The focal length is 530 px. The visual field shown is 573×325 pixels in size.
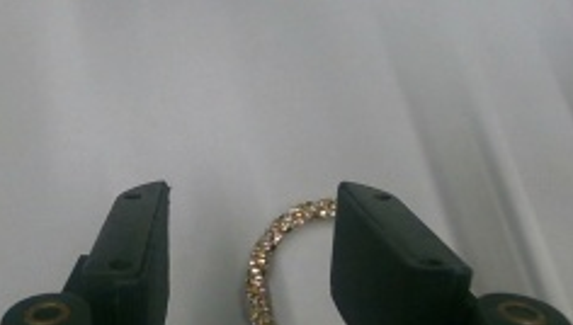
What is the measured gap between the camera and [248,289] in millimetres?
130

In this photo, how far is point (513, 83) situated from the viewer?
16.1cm

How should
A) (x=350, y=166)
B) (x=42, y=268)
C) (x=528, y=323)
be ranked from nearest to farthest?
(x=528, y=323) → (x=42, y=268) → (x=350, y=166)

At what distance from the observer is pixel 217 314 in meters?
0.127

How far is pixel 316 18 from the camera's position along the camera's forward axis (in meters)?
0.162

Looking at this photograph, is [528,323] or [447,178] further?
[447,178]

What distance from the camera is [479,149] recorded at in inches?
5.98

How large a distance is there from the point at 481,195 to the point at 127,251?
0.342ft

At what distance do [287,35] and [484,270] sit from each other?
8.3 cm

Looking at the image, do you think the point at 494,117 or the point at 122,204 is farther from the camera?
the point at 494,117

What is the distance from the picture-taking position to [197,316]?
0.414 feet

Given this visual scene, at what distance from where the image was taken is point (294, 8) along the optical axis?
0.533ft

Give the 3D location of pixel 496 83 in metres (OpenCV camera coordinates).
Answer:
(0.057, -0.022, 0.160)

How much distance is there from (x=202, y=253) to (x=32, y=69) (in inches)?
2.91

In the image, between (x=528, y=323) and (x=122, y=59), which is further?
(x=122, y=59)

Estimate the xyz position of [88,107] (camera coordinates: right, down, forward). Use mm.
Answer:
(-56, -16, 143)

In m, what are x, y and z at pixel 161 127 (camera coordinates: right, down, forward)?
(-0.035, -0.010, 0.143)

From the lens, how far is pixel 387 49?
0.160 metres

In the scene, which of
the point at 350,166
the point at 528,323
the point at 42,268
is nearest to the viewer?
the point at 528,323

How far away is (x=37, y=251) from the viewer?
127 millimetres

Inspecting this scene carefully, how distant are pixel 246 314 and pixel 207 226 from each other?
24 mm

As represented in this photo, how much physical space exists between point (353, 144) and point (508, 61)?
0.171 feet

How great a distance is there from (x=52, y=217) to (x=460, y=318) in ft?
0.332
